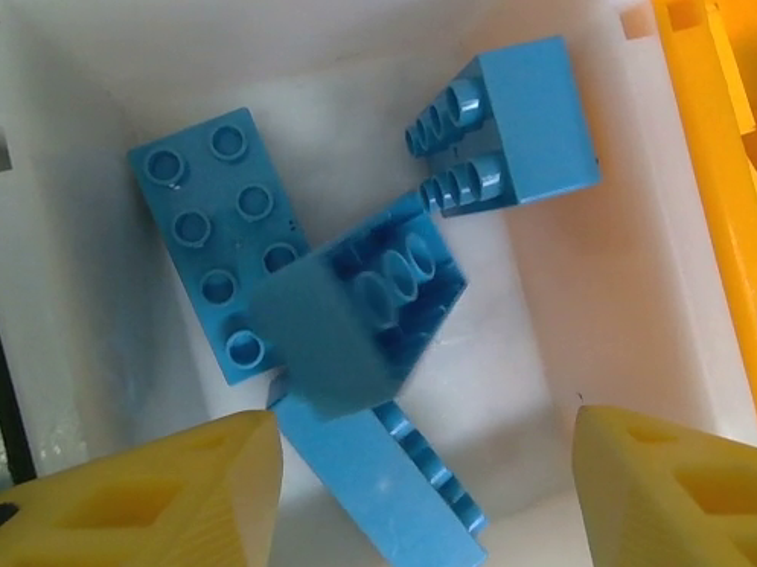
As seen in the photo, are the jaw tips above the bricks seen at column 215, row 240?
no
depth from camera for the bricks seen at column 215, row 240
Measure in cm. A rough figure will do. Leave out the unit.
15
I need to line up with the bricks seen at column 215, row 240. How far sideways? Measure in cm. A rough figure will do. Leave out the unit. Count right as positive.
-5
